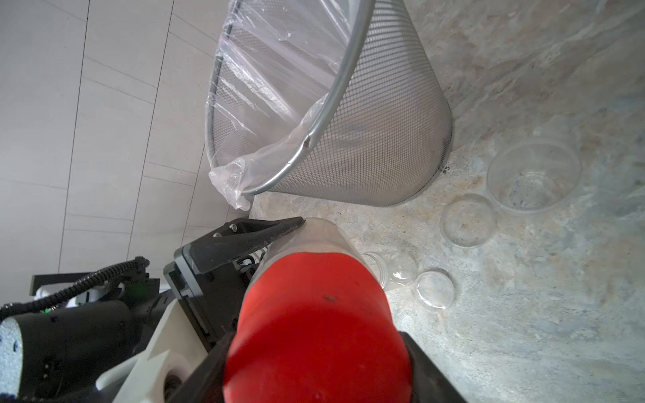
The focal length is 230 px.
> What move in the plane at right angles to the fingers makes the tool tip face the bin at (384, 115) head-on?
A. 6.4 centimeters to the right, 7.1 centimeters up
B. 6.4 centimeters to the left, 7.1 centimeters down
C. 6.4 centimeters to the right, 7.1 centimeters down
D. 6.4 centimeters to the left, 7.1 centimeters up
A.
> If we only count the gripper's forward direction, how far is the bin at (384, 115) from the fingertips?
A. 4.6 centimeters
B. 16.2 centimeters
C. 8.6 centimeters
B.
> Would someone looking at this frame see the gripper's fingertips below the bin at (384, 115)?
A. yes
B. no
A.
